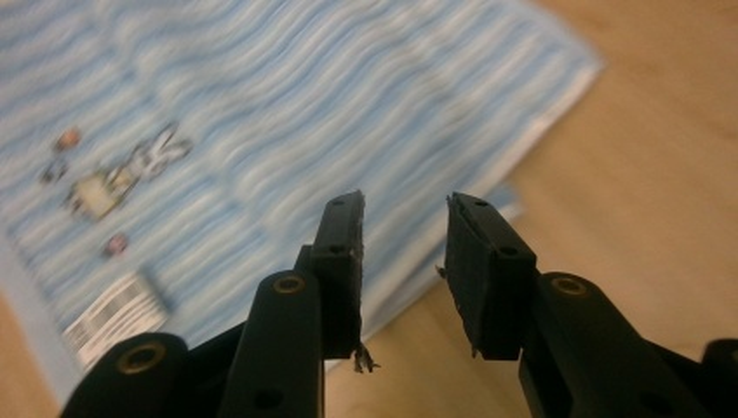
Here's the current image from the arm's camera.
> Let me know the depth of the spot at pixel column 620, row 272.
6.8 inches
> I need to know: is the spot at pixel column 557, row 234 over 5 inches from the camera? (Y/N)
Y
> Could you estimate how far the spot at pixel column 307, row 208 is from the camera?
7.0 inches
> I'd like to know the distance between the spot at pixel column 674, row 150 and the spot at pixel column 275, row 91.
8.0 inches
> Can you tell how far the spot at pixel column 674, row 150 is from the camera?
7.4 inches
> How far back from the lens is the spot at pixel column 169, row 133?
7.4 inches
